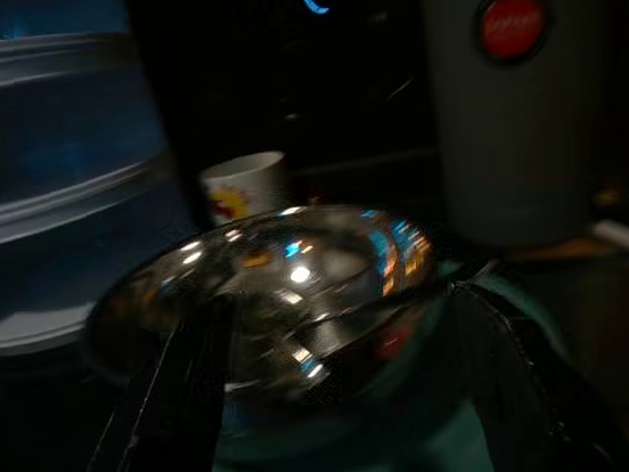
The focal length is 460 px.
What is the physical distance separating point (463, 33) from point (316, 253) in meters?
0.193

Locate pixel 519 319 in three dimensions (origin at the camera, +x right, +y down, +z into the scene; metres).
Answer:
(0.038, 0.016, 0.087)

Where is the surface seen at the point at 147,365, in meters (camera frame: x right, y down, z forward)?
(-0.029, 0.022, 0.079)

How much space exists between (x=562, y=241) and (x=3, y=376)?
44.2cm

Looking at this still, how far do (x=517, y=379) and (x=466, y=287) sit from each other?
0.096 ft

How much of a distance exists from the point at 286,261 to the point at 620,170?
0.306 meters

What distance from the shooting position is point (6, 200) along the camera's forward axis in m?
0.363

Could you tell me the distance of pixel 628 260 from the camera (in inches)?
14.15

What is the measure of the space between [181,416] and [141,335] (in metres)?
0.169

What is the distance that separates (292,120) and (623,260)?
0.338 meters

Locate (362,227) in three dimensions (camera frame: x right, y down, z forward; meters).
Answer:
(0.027, -0.005, 0.263)

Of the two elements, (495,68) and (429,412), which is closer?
(429,412)

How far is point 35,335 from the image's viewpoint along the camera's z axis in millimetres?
367

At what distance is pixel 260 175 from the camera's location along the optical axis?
45.1 centimetres

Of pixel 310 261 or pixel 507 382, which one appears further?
pixel 310 261

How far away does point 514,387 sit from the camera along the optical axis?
80 mm

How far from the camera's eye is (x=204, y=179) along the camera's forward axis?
445 millimetres

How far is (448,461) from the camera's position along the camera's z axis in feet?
0.574

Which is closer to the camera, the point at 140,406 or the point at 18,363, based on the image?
the point at 140,406

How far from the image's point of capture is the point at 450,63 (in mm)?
342

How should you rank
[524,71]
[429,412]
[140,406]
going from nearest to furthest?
[140,406] < [429,412] < [524,71]

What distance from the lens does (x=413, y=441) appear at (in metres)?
0.185

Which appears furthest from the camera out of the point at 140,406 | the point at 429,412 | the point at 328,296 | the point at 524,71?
the point at 524,71
